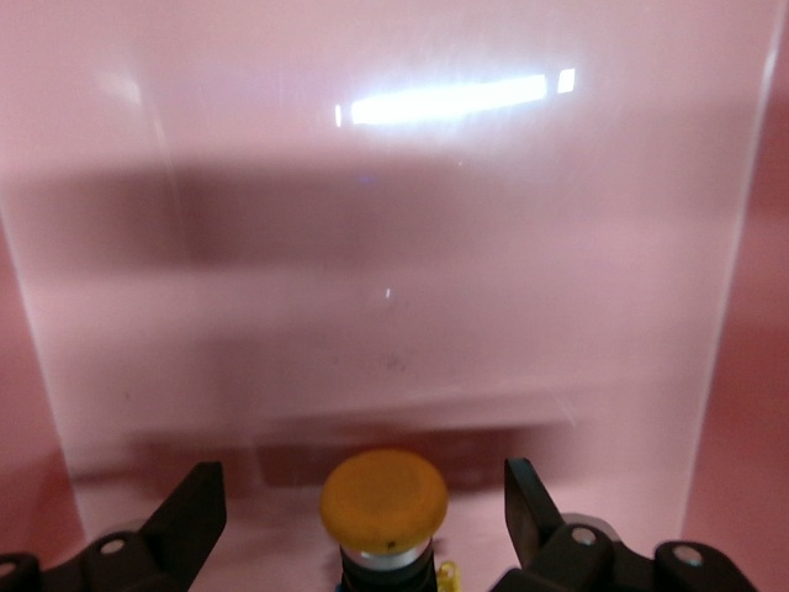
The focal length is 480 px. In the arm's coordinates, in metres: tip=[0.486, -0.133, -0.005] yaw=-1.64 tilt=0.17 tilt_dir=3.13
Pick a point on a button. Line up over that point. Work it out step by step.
Button: pixel (385, 497)
Going straight down, the gripper lands at: (366, 471)
Error right in the picture ≈ 0.006 m
Error up in the picture ≈ 0.008 m, after correcting for the viewing angle (in raw pixels, the point is below the landing spot)
Picture right, in the arm's axes = (cos(yaw), sin(yaw)) = (cos(-1.64), sin(-1.64)) = (-0.069, -0.998)
Picture up, in the arm's axes = (-sin(yaw), cos(yaw)) = (0.998, -0.069)
Move = error right * picture right + error up * picture up = 0.006 * (-0.069, -0.998) + 0.008 * (0.998, -0.069) = (0.008, -0.007) m
Goal = tip + move = (0.486, -0.133) + (0.008, -0.007) = (0.494, -0.140) m
Length of the move = sqrt(0.008^2 + (-0.007)^2) = 0.011 m
Lined up already (within 0.02 m)? 0.011 < 0.02, so yes
